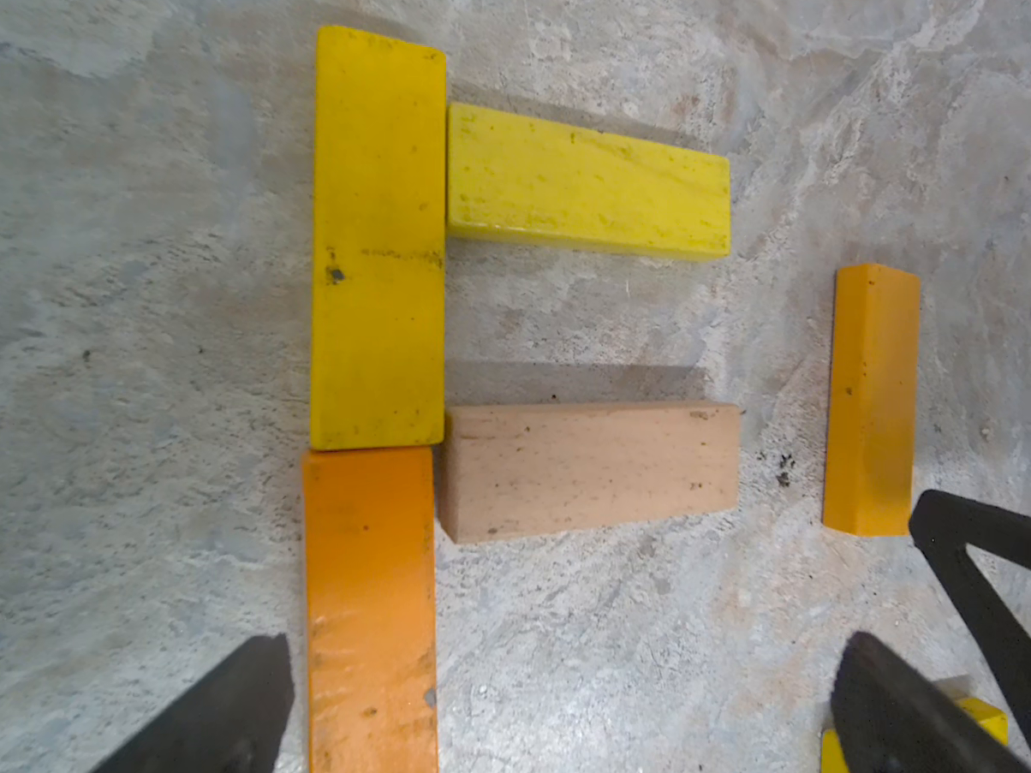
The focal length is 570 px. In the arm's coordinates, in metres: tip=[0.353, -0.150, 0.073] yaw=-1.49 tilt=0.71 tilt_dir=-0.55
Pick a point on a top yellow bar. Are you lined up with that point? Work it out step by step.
Top yellow bar: pixel (587, 180)
Going straight down, the gripper lands at: (456, 556)
Offset right in the image ≈ 0.029 m
Offset up in the image ≈ 0.092 m
Image right, in the arm's axes = (cos(yaw), sin(yaw)) = (cos(-1.49), sin(-1.49)) = (0.081, -0.997)
Image up, in the arm's axes = (-sin(yaw), cos(yaw)) = (0.997, 0.081)
Move = offset right · image right + offset up · image up = 0.029 · (0.081, -0.997) + 0.092 · (0.997, 0.081) = (0.094, -0.021) m
Target = tip + move = (0.353, -0.150) + (0.094, -0.021) = (0.447, -0.171) m
Length of the move = √(0.094² + (-0.021)²) = 0.096 m
Lined up (within 0.02 m)? 0.096 ≥ 0.02, so no
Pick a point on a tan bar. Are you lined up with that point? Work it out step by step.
Tan bar: pixel (587, 471)
Going straight down, the gripper lands at: (456, 556)
Offset right in the image ≈ 0.029 m
Offset up in the image ≈ 0.021 m
Image right, in the arm's axes = (cos(yaw), sin(yaw)) = (cos(-1.49), sin(-1.49)) = (0.081, -0.997)
Image up, in the arm's axes = (-sin(yaw), cos(yaw)) = (0.997, 0.081)
Move = offset right · image right + offset up · image up = 0.029 · (0.081, -0.997) + 0.021 · (0.997, 0.081) = (0.023, -0.027) m
Target = tip + move = (0.353, -0.150) + (0.023, -0.027) = (0.376, -0.177) m
Length of the move = √(0.023² + (-0.027)²) = 0.035 m
Lined up (within 0.02 m)? 0.035 ≥ 0.02, so no
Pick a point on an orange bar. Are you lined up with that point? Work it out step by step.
Orange bar: pixel (368, 625)
Going straight down, the gripper lands at: (456, 556)
Offset right in the image ≈ -0.024 m
Offset up in the image ≈ -0.008 m
Image right, in the arm's axes = (cos(yaw), sin(yaw)) = (cos(-1.49), sin(-1.49)) = (0.081, -0.997)
Image up, in the arm's axes = (-sin(yaw), cos(yaw)) = (0.997, 0.081)
Move = offset right · image right + offset up · image up = -0.024 · (0.081, -0.997) + (-0.008) · (0.997, 0.081) = (-0.010, 0.023) m
Target = tip + move = (0.353, -0.150) + (-0.010, 0.023) = (0.343, -0.127) m
Length of the move = √((-0.010)² + 0.023²) = 0.025 m
Lined up (within 0.02 m)? 0.025 ≥ 0.02, so no
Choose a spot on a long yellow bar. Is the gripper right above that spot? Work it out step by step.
Long yellow bar: pixel (377, 240)
Going straight down, the gripper lands at: (456, 556)
Offset right in the image ≈ -0.024 m
Offset up in the image ≈ 0.072 m
Image right, in the arm's axes = (cos(yaw), sin(yaw)) = (cos(-1.49), sin(-1.49)) = (0.081, -0.997)
Image up, in the arm's axes = (-sin(yaw), cos(yaw)) = (0.997, 0.081)
Move = offset right · image right + offset up · image up = -0.024 · (0.081, -0.997) + 0.072 · (0.997, 0.081) = (0.070, 0.030) m
Target = tip + move = (0.353, -0.150) + (0.070, 0.030) = (0.423, -0.120) m
Length of the move = √(0.070² + 0.030²) = 0.076 m
Lined up (within 0.02 m)? 0.076 ≥ 0.02, so no
